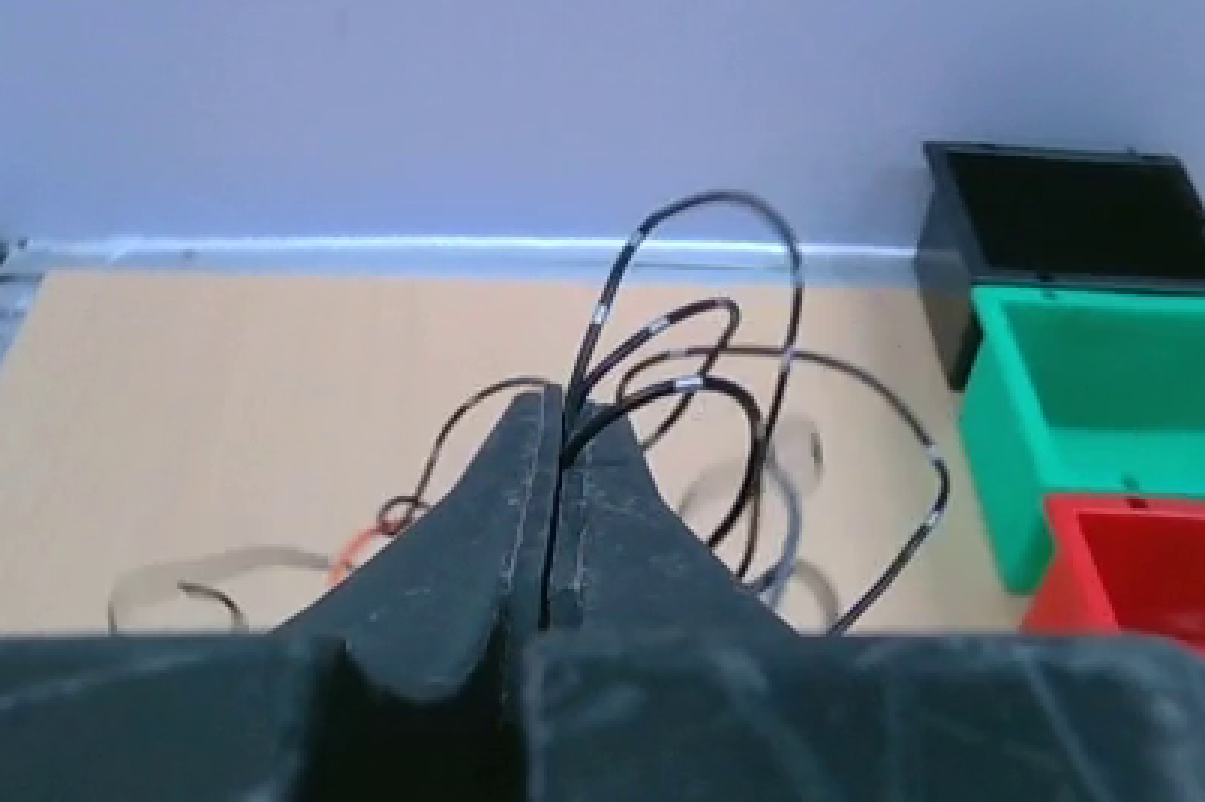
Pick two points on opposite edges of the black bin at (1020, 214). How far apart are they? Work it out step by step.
Actual span ~ 15.3 cm
Edges: (916, 274), (1192, 189)
Apparent span = sqrt((1192 - 916)**2 + (274 - 189)**2) = 289 px
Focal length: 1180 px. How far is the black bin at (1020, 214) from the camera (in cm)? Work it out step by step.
Depth = focal length * actual span / apparent span = 1180 * 15.3 / 289 = 62.5 cm
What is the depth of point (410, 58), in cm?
58.8
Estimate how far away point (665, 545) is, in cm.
9.6
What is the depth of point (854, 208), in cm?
66.1
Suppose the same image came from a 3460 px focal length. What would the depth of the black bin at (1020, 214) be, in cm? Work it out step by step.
Depth = focal length * actual span / apparent span = 3460 * 15.3 / 289 = 183.2 cm
